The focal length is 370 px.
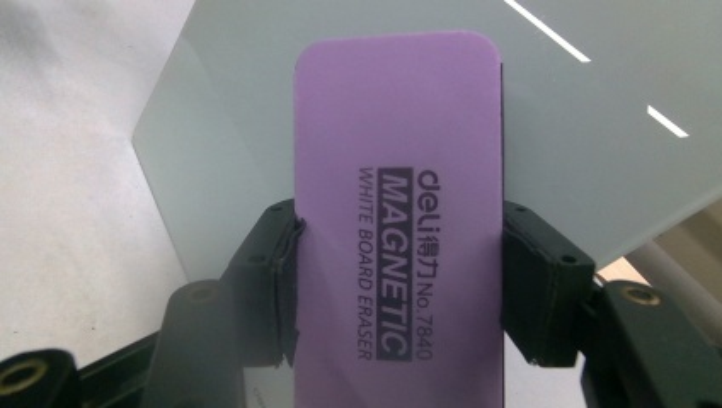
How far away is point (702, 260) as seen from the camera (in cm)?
113.2

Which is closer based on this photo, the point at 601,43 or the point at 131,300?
the point at 601,43

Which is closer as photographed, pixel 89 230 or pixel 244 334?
pixel 244 334

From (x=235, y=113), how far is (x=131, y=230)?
0.098 metres

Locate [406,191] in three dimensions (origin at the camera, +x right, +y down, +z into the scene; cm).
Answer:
(1.1, -0.3, 8.7)

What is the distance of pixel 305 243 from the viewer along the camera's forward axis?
0.092 m

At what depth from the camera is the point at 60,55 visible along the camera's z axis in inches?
10.52

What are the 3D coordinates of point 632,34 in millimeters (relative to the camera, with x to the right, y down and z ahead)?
(74, -46, 99)

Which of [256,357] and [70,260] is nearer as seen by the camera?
[256,357]

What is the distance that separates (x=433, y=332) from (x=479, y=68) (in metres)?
0.062

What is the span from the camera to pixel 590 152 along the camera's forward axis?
105mm

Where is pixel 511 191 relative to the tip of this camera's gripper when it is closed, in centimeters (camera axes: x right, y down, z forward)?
(3.9, -1.3, 0.3)

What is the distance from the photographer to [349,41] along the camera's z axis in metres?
0.091

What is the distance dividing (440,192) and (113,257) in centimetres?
19.1

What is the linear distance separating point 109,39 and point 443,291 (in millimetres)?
340

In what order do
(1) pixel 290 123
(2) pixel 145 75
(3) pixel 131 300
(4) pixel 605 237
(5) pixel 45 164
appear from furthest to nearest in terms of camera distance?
(2) pixel 145 75
(5) pixel 45 164
(3) pixel 131 300
(1) pixel 290 123
(4) pixel 605 237

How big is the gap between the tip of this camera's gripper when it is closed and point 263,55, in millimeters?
106

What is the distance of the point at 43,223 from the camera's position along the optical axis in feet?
0.639

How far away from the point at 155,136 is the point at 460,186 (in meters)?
0.205

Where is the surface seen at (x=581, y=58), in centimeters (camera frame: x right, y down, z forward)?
(6.4, -4.2, 10.6)

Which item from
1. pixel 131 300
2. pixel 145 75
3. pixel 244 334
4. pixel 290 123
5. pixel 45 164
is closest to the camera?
pixel 244 334

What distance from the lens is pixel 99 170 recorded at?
22.4cm

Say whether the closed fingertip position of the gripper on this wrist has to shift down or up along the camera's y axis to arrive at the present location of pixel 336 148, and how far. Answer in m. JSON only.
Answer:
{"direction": "up", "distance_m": 0.022}

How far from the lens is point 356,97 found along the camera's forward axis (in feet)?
0.295

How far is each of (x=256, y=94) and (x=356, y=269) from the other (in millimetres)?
112

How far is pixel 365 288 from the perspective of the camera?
0.290 ft

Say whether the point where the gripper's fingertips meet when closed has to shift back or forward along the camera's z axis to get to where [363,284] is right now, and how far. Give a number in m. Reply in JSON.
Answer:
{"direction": "back", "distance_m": 0.024}
